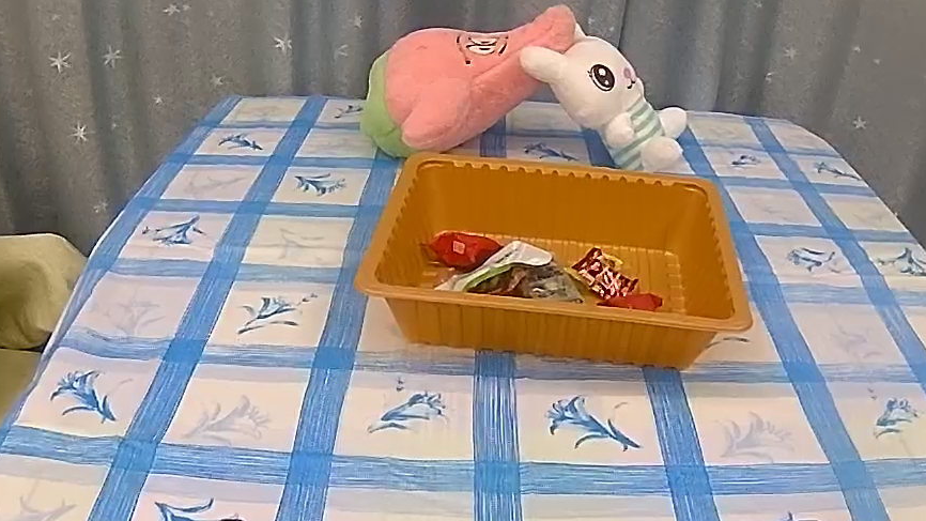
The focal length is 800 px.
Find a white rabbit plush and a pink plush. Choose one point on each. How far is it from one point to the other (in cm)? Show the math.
White rabbit plush: pixel (592, 78), depth: about 76.4 cm
Pink plush: pixel (444, 83), depth: about 77.3 cm
Gap in the image plane: about 14.8 cm
Depth gap = 77.3 - 76.4 = 0.9 cm
Total distance = sqrt(gap in the image plane^2 + depth gap^2) = sqrt(14.8^2 + 0.9^2) = 14.8 cm
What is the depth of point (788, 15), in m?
1.007
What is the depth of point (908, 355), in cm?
60.8
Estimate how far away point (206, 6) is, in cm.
94.4
